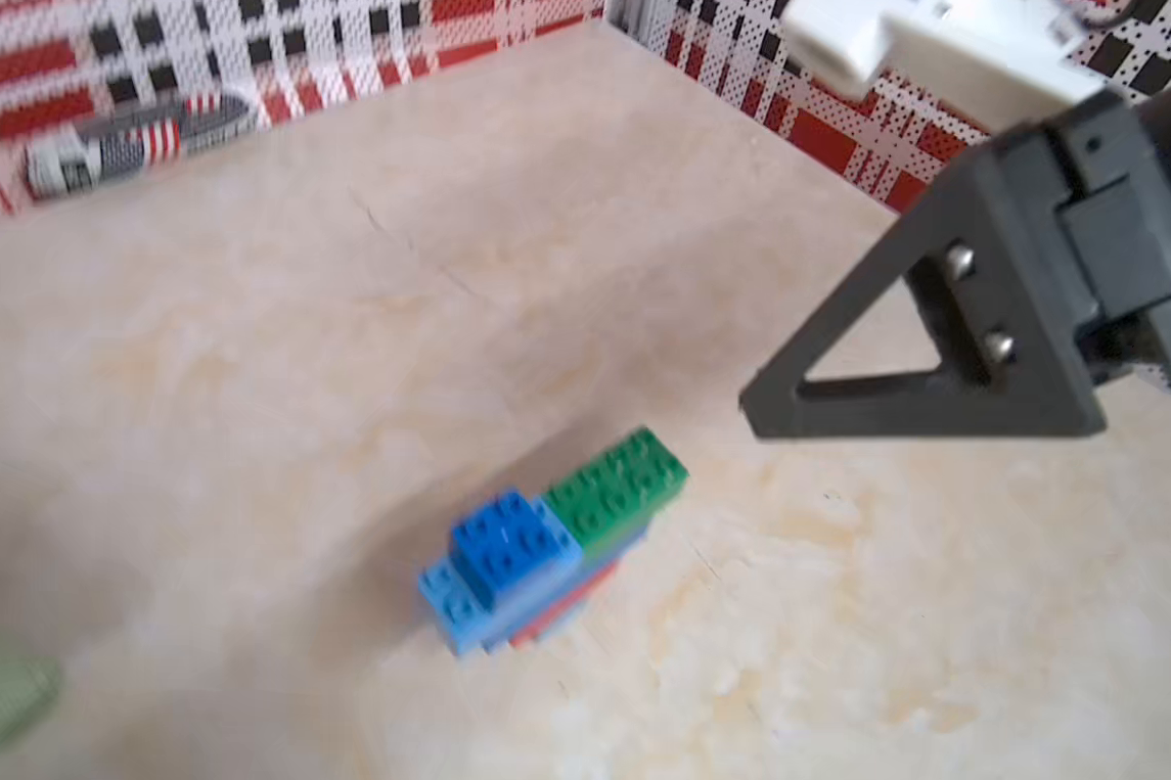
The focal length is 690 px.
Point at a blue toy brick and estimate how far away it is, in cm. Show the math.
Position in the image: (512, 543)
Edges: (462, 578), (556, 519)
Size in the image = sqrt((556 - 462)^2 + (578 - 519)^2) = 111 px
Physical size: about 4.2 cm
Depth = focal length * physical size / size in the image = 690 * 4.2 / 111 = 26.1 cm
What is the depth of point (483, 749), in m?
0.31
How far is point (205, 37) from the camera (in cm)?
52.4
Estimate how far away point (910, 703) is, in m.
0.35
